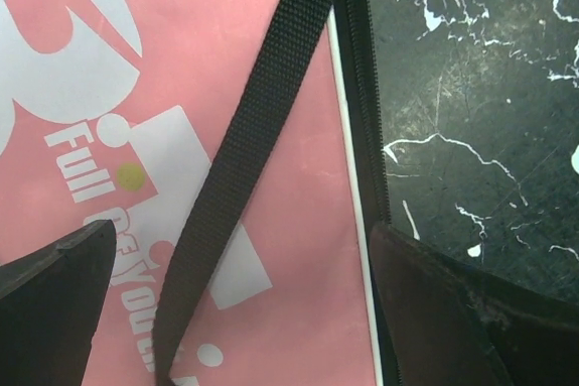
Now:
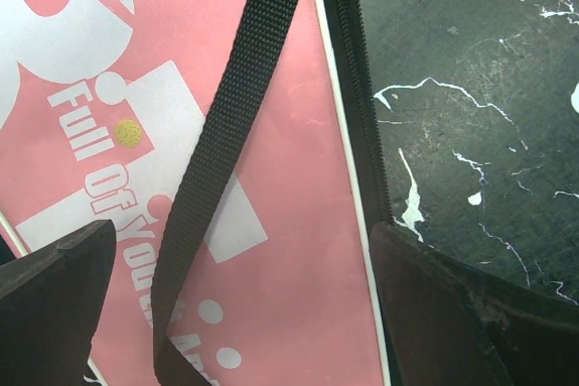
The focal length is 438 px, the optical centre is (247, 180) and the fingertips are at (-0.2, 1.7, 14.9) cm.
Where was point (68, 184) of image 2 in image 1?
[65, 226]
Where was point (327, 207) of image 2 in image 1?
[333, 257]
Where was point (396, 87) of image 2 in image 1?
[404, 141]
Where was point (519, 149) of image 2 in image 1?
[519, 205]
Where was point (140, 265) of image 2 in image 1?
[139, 309]
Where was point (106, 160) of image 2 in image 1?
[106, 203]
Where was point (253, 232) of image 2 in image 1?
[257, 279]
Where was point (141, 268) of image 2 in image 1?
[140, 312]
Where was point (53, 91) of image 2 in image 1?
[51, 130]
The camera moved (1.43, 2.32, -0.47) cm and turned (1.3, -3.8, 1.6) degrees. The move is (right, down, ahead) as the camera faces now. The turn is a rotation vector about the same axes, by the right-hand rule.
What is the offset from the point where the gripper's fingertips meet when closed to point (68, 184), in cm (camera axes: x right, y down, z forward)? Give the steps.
In image 1: (65, 226)
Lens distortion: small
Without the rotation = (65, 226) rotated by (-1.3, 3.8, -1.6) degrees = (99, 239)
Disparity in y = 239 − 184 = 55 px
Pixels from centre = 239 − 180 = 59 px
Depth = (focal length × move down − pixels from centre × move ahead) / disparity = (438 × 2.32 − 59 × (-0.47)) / 55 = (1016.16 − (-27.73)) / 55 = 1043.89 / 55 = 19.0 cm
Right of the camera = (x − centre x) × depth / focal length = (68 − 247) × 19.0 / 438 = -7.8 cm
Down from the camera = (y − centre y) × depth / focal length = (184 − 180) × 19.0 / 438 = 0.2 cm
From the fingertips = (right, down, depth) − fingertips = (-7.8, 0.2, 19.0) − (-0.2, 1.7, 14.9) = (-7.6, -1.5, 4.1) cm
Between the fingers? no
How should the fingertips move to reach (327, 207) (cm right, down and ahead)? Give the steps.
In image 1: (333, 257)
Lens distortion: small
Without the rotation = (333, 257) rotated by (-1.3, 3.8, -1.6) degrees = (366, 266)
Disparity in y = 266 − 207 = 59 px
Pixels from centre = 266 − 180 = 86 px
Depth = (focal length × move down − pixels from centre × move ahead) / disparity = (438 × 2.32 − 86 × (-0.47)) / 59 = (1016.16 − (-40.42)) / 59 = 1056.58 / 59 = 17.9 cm
Right of the camera = (x − centre x) × depth / focal length = (327 − 247) × 17.9 / 438 = 3.3 cm
Down from the camera = (y − centre y) × depth / focal length = (207 − 180) × 17.9 / 438 = 1.1 cm
From the fingertips = (right, down, depth) − fingertips = (3.3, 1.1, 17.9) − (-0.2, 1.7, 14.9) = (3.5, -0.6, 3.0) cm
Between the fingers? no
